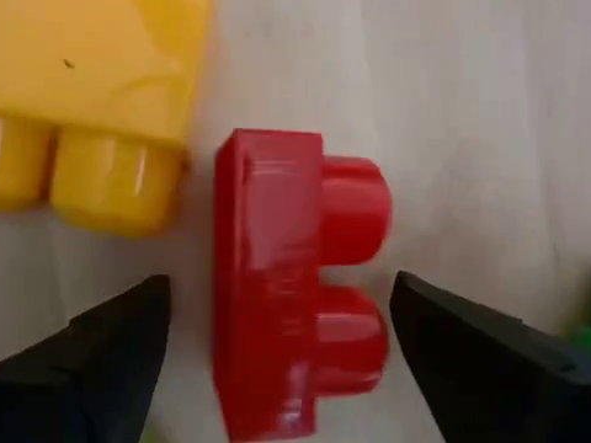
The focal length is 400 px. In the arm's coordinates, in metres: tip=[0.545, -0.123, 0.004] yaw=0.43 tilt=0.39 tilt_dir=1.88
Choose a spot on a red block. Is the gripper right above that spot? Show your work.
Red block: pixel (301, 201)
Spot straight below the gripper: (280, 290)
Error right in the picture ≈ 0.000 m
Error up in the picture ≈ 0.022 m
Picture right, in the arm's axes = (cos(yaw), sin(yaw)) = (cos(0.43), sin(0.43)) = (0.909, 0.417)
Picture up, in the arm's axes = (-sin(yaw), cos(yaw)) = (-0.417, 0.909)
Move = error right × picture right + error up × picture up = 0.000 × (0.909, 0.417) + 0.022 × (-0.417, 0.909) = (-0.009, 0.020) m
New position = tip + move = (0.545, -0.123) + (-0.009, 0.020) = (0.536, -0.103) m
Distance to move = √((-0.009)² + 0.020²) = 0.022 m
Lined up (within 0.02 m)? 0.022 ≥ 0.02, so no
